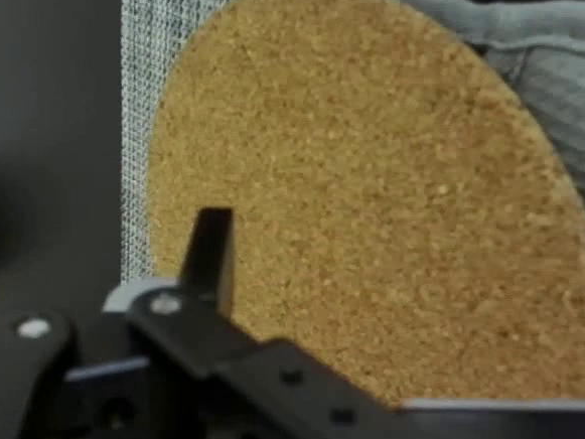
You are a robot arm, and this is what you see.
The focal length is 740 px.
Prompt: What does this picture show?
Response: It shows a close view of a speckled brown cork disc on grey woven material, with a black gripper in front of it.

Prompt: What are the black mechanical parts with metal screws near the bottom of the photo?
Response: Parts of a gripper

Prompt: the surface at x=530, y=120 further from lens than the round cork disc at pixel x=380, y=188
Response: No

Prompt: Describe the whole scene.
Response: A round, brown cork disc fills most of the view, lying on a grey woven surface with some grey fabric at the upper right. Black gripper parts with metal screws reach in from the bottom left. A plain dark surface runs along the left side.

